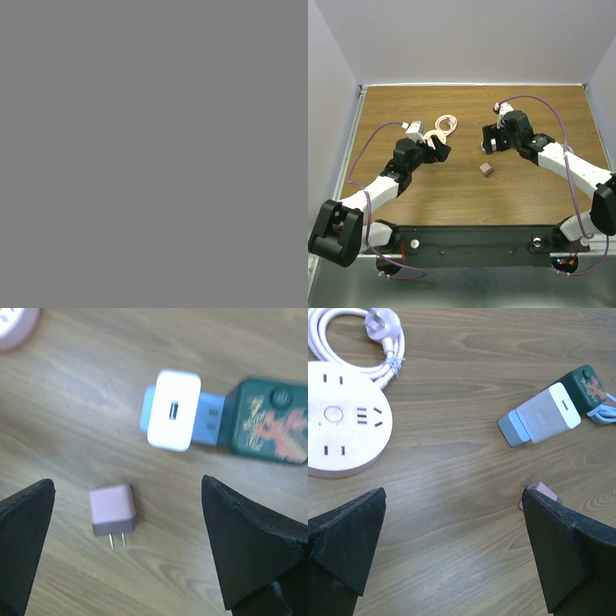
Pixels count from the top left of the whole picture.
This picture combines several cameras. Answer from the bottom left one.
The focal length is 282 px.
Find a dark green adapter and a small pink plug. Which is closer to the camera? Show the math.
Dark green adapter: at (274, 421), depth ≈ 18.8 cm
Small pink plug: at (113, 509), depth ≈ 26.4 cm
Depths: 18.8 < 26.4
Answer: dark green adapter
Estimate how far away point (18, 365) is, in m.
0.305
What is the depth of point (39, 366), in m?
0.302
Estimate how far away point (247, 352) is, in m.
0.276
